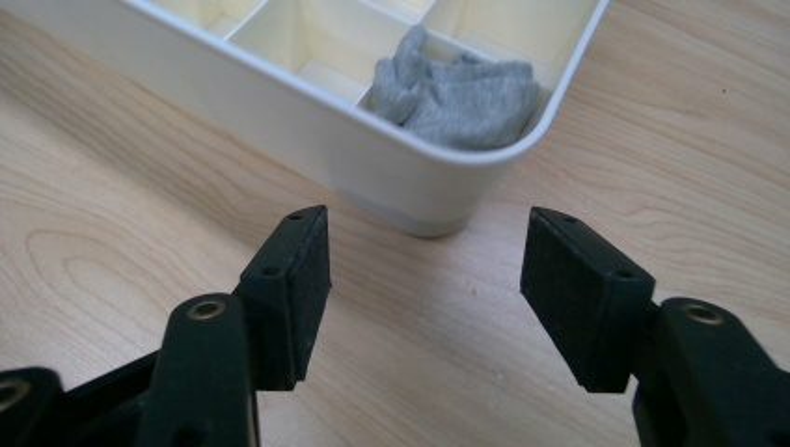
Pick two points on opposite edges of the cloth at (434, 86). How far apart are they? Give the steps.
Real size ≈ 6.1 cm
Edge pixels: (377, 66), (528, 120)
Apparent size = √((528 - 377)² + (120 - 66)²) = 160 px
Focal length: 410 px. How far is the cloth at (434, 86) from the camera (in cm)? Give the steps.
Distance = focal length × real size / apparent size = 410 × 6.1 / 160 = 15.6 cm
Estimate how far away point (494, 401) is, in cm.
15.5
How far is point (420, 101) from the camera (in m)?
0.155
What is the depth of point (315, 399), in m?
0.152
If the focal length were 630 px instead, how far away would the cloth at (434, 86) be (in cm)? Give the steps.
Distance = focal length × real size / apparent size = 630 × 6.1 / 160 = 24.0 cm
